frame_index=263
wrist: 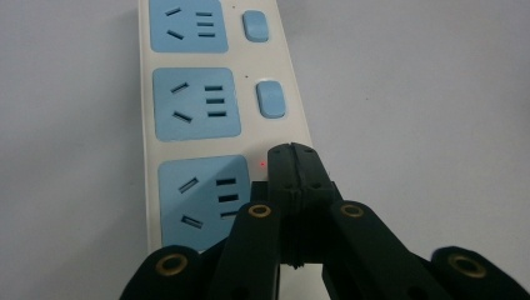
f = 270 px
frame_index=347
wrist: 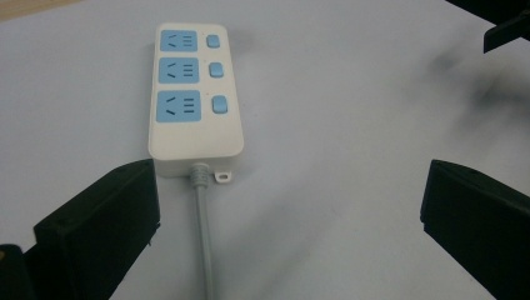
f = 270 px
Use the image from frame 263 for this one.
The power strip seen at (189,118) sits 4.4 inches from the camera.
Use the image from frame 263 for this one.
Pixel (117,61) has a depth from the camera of 5.6 inches.
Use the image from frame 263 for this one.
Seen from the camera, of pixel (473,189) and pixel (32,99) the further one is pixel (473,189).
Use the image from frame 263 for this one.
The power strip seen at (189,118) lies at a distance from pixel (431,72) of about 7.2 inches.
